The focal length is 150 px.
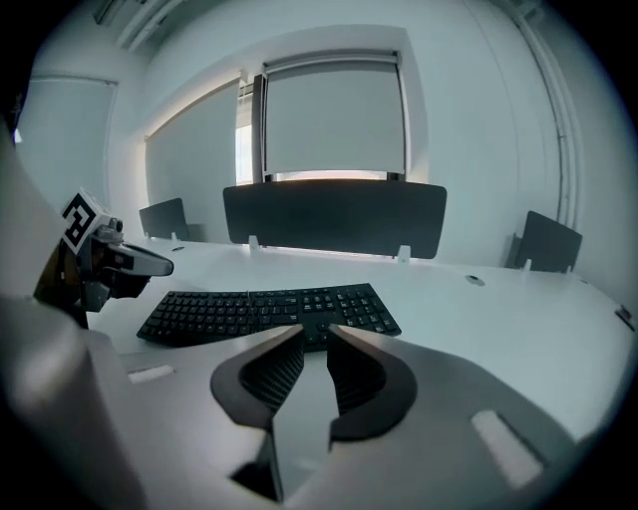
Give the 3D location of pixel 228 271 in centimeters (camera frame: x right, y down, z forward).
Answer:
(-25.8, 5.5, 39.6)

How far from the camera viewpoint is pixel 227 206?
0.53 m

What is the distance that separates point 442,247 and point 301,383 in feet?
1.99

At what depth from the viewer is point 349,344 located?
0.08m

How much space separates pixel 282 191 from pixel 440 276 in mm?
541

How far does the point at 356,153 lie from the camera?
60.0 centimetres

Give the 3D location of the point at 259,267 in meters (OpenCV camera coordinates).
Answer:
(-0.170, 0.044, 0.421)

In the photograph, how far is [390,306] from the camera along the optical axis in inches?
10.42

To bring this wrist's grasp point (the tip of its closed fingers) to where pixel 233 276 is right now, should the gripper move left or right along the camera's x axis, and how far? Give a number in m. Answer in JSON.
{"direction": "left", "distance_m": 0.220}

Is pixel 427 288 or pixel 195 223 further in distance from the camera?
pixel 195 223

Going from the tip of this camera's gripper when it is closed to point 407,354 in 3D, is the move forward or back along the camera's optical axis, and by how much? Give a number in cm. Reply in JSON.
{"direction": "back", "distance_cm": 4.6}

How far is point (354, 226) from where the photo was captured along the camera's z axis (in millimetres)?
448

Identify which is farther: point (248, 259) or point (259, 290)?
point (248, 259)

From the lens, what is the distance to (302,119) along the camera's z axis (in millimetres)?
582

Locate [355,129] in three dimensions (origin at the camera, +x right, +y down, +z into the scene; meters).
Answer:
(0.170, -0.556, 0.561)

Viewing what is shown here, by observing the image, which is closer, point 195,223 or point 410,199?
point 410,199

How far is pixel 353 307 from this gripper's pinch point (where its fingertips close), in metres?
0.16

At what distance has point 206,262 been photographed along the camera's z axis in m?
0.45

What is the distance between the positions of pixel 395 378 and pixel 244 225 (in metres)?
0.61

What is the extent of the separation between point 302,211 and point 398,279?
1.126ft

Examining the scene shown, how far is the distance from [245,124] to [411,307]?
1.09 metres

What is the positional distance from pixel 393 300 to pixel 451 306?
0.428 feet

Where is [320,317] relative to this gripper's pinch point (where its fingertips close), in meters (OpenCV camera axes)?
(0.011, 0.048, 0.117)

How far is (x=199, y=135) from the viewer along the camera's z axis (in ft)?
2.07

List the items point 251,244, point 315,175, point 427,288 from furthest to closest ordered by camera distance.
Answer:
1. point 315,175
2. point 251,244
3. point 427,288

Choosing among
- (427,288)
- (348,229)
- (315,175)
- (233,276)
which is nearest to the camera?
(427,288)

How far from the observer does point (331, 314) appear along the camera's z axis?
9.02 inches
